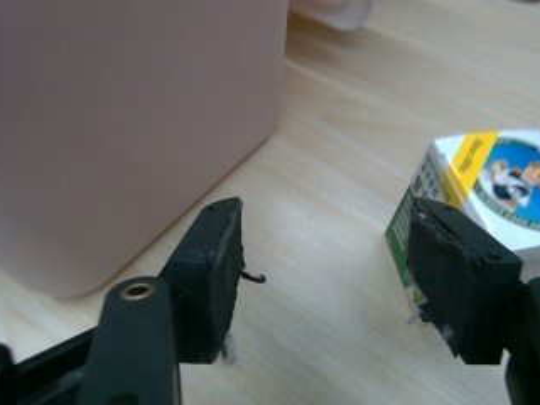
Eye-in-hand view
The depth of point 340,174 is 19.4cm.
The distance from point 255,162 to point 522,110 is 18.0cm.
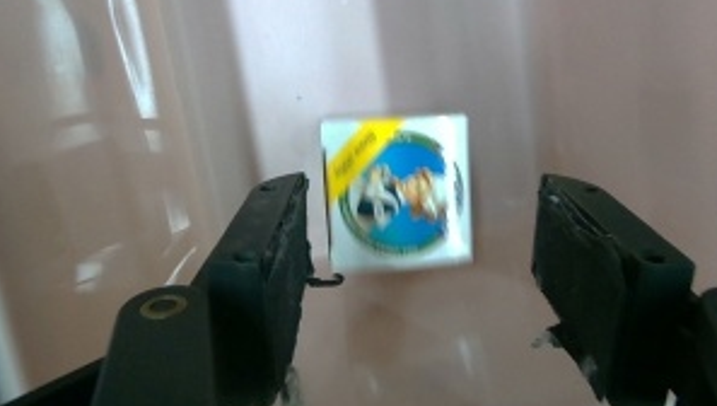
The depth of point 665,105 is 22.1cm.
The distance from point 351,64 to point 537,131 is 8.4cm.
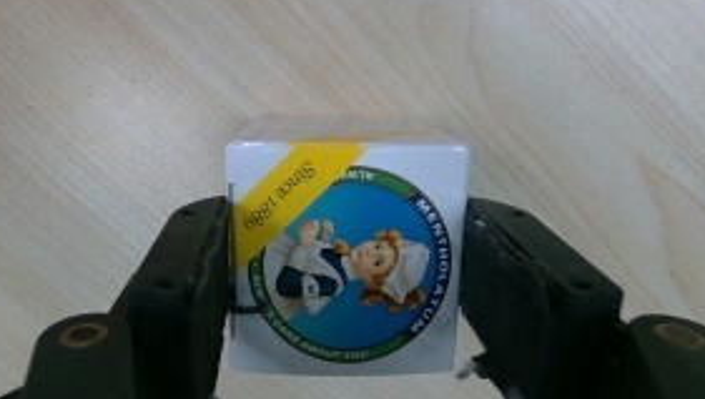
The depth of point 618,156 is 16.8cm.
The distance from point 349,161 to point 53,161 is 11.2cm.
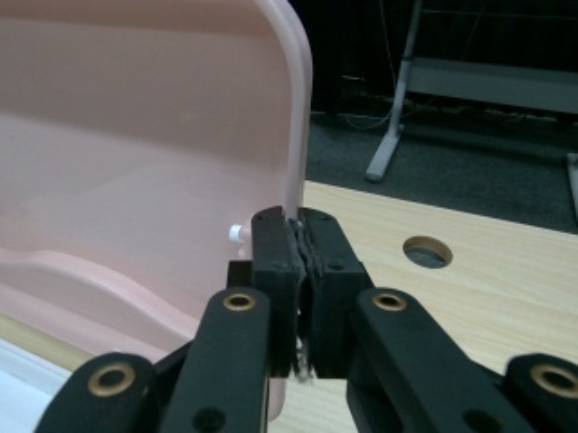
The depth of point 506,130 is 199.3cm.
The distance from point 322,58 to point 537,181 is 106.8cm.
